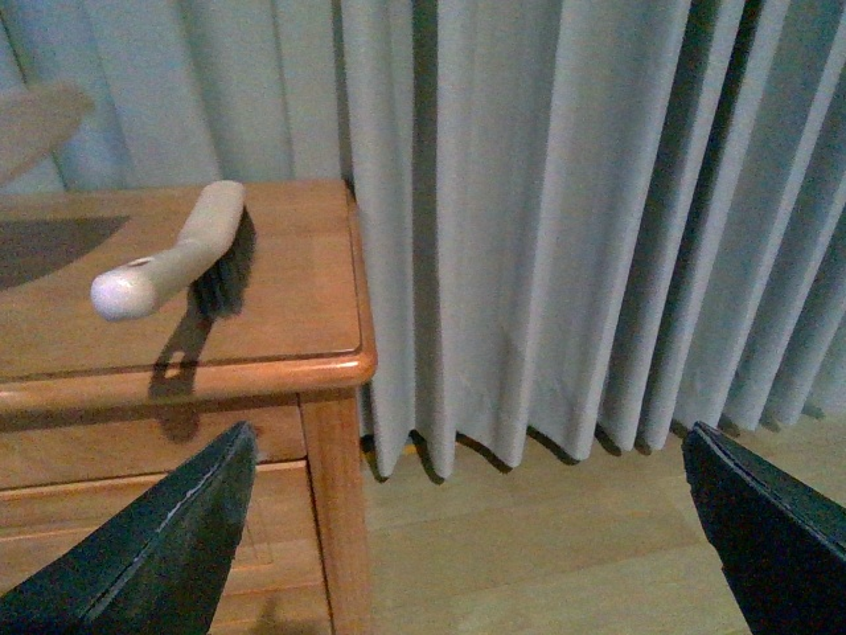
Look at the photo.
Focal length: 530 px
sideways offset the brush at <209, 257> vs gripper
Tell me briefly.
Estimate: 14.6 centimetres to the left.
